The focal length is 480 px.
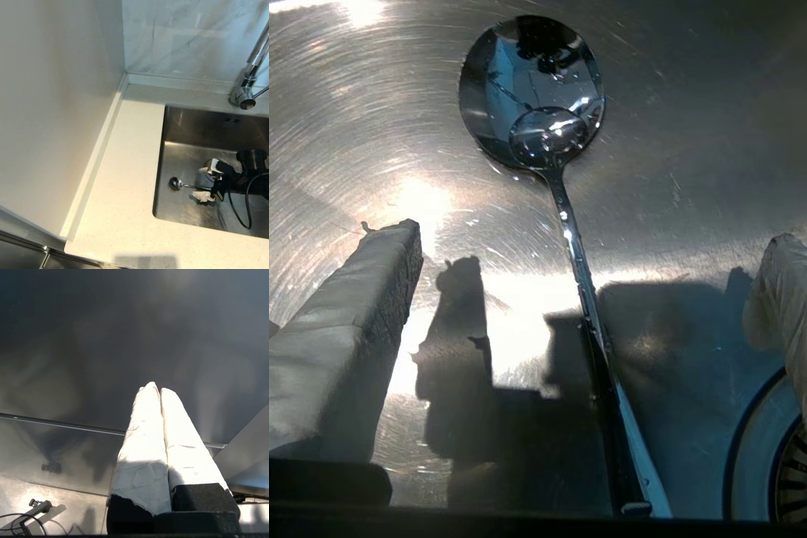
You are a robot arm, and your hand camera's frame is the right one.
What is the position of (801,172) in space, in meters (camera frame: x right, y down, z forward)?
(0.107, -0.039, 0.192)

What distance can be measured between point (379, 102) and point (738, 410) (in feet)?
0.609

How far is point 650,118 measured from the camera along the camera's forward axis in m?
0.195

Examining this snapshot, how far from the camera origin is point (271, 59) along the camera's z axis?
0.636ft

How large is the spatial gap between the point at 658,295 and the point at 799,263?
0.259ft

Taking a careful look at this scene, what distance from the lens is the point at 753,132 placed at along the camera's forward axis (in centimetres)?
19.4

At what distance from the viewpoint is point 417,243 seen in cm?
12.8

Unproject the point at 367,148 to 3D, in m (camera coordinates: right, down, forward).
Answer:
(-0.068, -0.048, 0.192)

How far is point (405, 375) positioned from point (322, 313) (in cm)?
9.8

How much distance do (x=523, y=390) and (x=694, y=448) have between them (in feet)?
0.221

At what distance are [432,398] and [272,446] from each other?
0.393 feet

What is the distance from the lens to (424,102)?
19.5 cm

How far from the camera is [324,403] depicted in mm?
73

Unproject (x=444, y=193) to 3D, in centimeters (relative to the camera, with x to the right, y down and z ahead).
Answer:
(-3.7, -3.0, 19.0)

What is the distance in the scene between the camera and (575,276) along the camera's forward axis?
18.7cm

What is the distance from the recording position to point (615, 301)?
18.7 centimetres

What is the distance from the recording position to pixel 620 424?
179 mm

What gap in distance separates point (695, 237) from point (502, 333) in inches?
3.37
